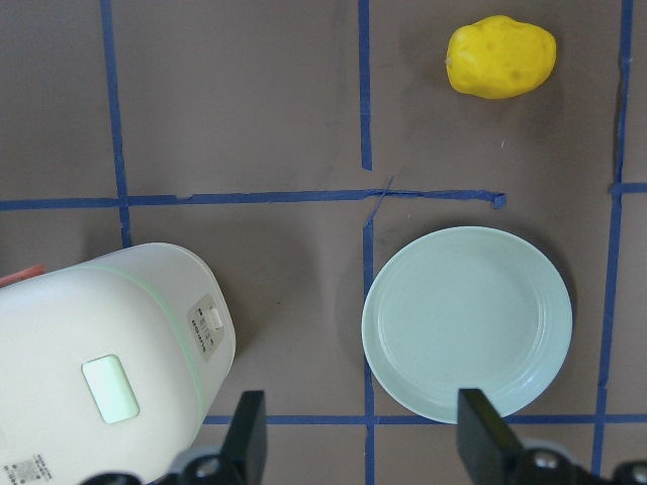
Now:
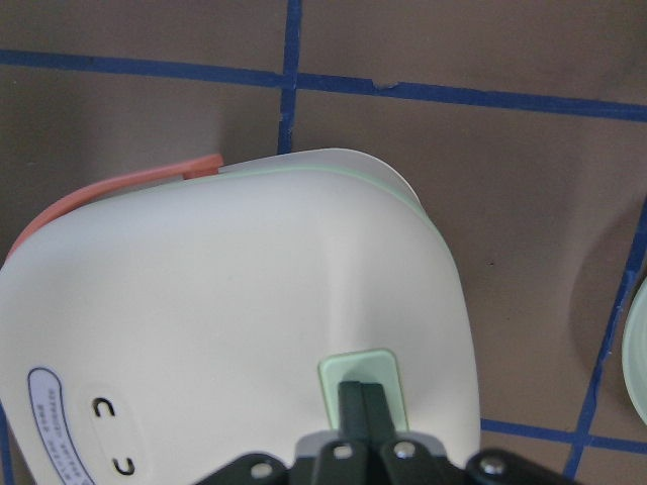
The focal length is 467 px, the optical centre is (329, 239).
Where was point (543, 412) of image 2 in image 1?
[339, 404]
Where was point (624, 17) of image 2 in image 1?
[319, 140]
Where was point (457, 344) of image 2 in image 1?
[157, 349]
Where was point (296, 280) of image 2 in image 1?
[64, 327]
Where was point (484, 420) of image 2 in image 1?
[301, 417]
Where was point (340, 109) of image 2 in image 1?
[159, 215]
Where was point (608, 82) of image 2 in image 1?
[319, 179]
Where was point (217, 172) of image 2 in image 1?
[42, 273]
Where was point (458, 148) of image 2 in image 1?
[238, 230]
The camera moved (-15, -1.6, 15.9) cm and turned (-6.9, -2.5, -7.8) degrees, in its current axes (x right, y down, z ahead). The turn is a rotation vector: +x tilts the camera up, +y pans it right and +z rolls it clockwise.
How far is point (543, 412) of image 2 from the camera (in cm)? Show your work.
Match in image 1: (339, 404)
Lens distortion: small
Without the rotation = (339, 404) rotated by (6.9, 2.5, 7.8) degrees = (341, 345)
Shift in x = 341 − 543 = -202 px
Pixels from centre = 341 − 329 = 12 px
Depth = (focal length × move right − pixels from centre × move ahead) / shift = (467 × (-15) − 12 × 15.9) / (-202) = (-7005 − 190.8) / (-202) = -7195.8 / (-202) = 35.6 cm
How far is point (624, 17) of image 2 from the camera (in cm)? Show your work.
Match in image 1: (319, 140)
Lens distortion: small
Without the rotation = (319, 140) rotated by (6.9, 2.5, 7.8) degrees = (357, 80)
Shift in x = 357 − 624 = -267 px
Pixels from centre = 357 − 329 = 28 px
Depth = (focal length × move right − pixels from centre × move ahead) / shift = (467 × (-15) − 28 × 15.9) / (-267) = (-7005 − 445.2) / (-267) = -7450.2 / (-267) = 27.9 cm
